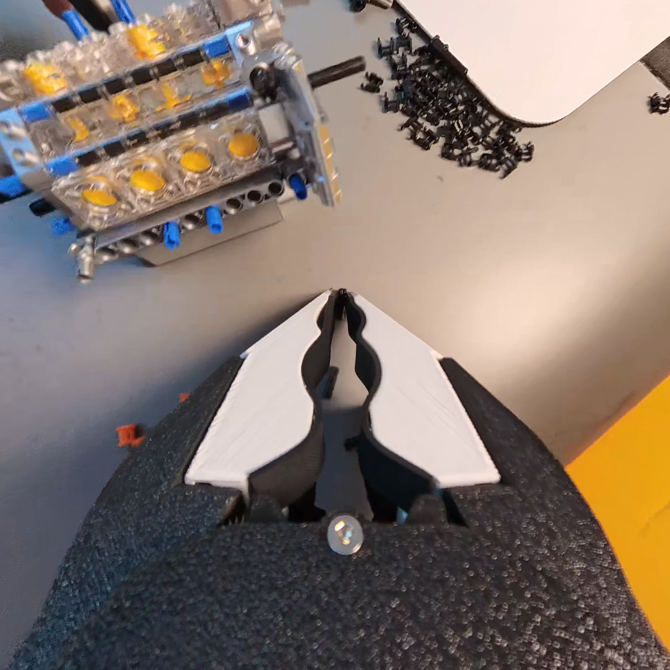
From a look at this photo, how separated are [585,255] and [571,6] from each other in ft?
0.45

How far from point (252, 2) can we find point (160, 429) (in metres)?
0.11

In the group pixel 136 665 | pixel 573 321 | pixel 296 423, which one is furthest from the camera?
pixel 573 321

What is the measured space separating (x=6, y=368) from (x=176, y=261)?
0.301 ft

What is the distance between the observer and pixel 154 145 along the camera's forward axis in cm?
9.5

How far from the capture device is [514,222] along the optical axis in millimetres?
157

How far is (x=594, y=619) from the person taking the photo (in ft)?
0.14

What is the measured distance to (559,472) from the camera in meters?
0.06

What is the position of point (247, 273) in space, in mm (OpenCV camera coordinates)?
(-42, -30, 157)

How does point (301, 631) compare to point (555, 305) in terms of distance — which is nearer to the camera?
point (301, 631)

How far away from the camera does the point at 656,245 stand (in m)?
0.15

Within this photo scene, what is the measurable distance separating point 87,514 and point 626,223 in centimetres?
29.3

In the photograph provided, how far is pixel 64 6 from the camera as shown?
128 mm

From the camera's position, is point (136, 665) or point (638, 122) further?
point (638, 122)

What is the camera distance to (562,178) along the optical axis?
159mm

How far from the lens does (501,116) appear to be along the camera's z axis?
162mm

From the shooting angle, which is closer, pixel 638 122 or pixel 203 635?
pixel 203 635

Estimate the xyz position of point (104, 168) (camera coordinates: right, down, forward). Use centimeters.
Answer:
(-6.8, -4.9, 9.6)

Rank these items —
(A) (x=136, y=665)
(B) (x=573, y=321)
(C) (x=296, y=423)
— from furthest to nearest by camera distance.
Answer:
(B) (x=573, y=321) → (C) (x=296, y=423) → (A) (x=136, y=665)

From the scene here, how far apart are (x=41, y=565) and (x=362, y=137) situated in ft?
0.82

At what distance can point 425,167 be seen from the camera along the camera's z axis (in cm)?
16.1

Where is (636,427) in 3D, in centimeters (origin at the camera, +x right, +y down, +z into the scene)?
(12.9, 3.9, 13.3)

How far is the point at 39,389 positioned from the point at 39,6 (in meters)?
0.20
